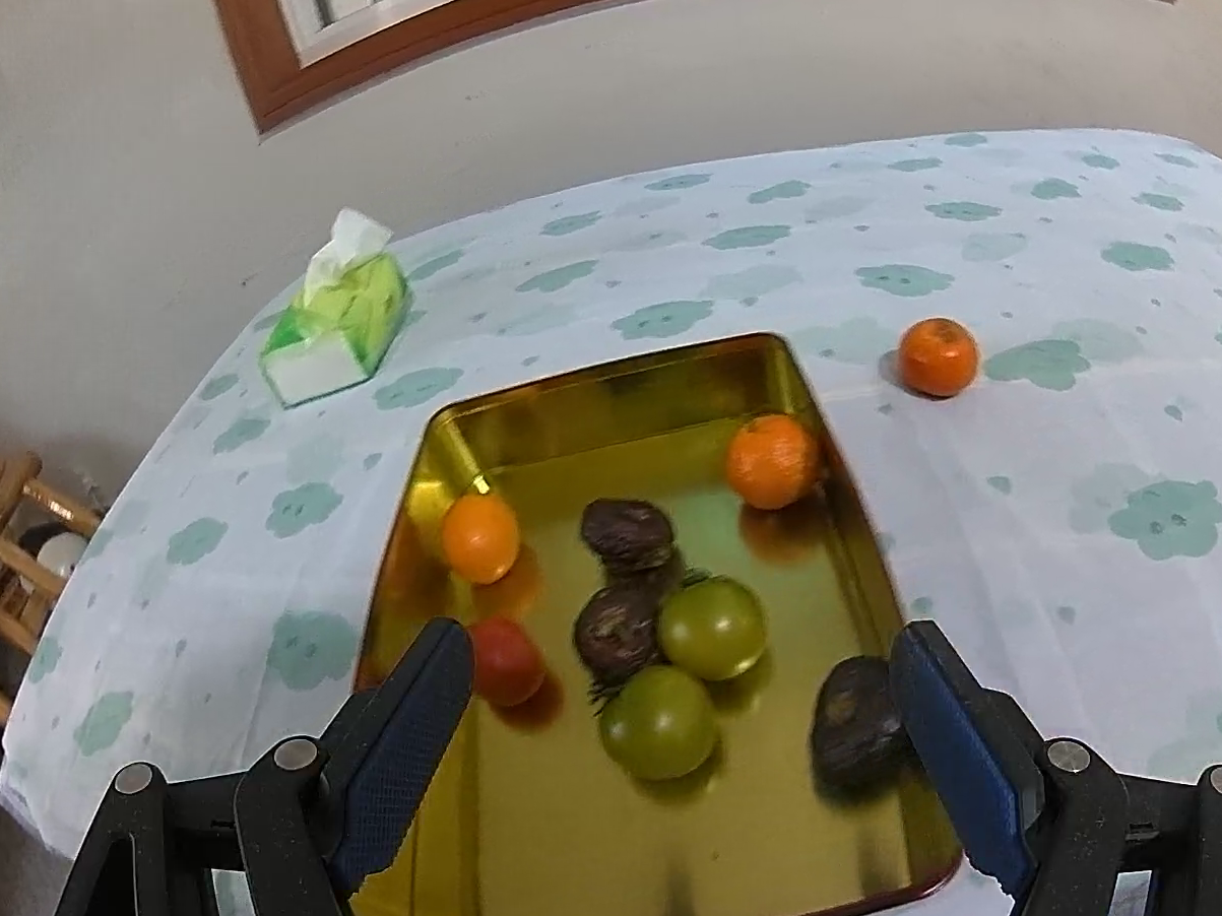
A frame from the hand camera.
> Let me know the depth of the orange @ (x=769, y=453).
It's 0.244m away.
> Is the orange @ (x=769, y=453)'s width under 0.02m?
nope
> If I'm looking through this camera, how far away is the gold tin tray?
Maybe 0.176m.
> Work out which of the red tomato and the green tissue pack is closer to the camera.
That's the red tomato.
